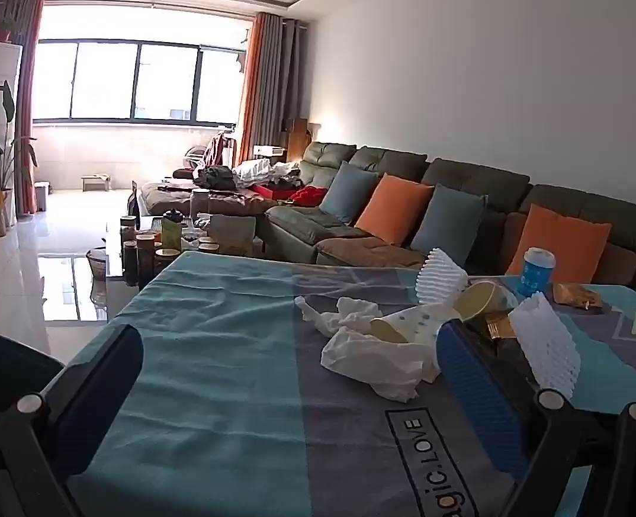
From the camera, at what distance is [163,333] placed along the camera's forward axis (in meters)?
0.335

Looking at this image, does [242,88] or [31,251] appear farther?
[242,88]

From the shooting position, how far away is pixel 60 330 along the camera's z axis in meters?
1.412

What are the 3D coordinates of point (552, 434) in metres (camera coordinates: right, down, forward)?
(0.048, 0.037, 0.057)

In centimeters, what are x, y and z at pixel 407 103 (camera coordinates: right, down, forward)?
(70.3, -116.8, 255.1)

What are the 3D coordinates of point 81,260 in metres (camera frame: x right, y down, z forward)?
(-1.686, 0.051, 2.215)

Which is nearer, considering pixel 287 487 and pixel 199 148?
pixel 287 487

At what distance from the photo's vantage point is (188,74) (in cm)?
449.5

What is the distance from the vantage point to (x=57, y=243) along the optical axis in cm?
241.1

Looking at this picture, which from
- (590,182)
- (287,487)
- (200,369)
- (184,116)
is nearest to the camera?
(287,487)

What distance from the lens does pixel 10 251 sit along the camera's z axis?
6.778 ft

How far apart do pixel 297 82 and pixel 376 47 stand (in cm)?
132.0

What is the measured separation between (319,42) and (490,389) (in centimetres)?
424.7

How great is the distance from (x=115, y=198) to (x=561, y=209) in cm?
455.8

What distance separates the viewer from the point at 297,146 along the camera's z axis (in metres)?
3.737

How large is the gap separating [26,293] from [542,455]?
2.338 meters

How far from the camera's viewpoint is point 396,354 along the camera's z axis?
307mm

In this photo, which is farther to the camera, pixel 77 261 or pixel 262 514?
pixel 77 261

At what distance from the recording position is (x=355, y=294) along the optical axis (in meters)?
0.494

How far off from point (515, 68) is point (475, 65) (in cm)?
32.6

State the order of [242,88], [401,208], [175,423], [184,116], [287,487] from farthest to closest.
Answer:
[184,116] > [242,88] > [401,208] > [175,423] > [287,487]

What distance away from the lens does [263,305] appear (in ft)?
1.411

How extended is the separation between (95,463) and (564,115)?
2.150 metres
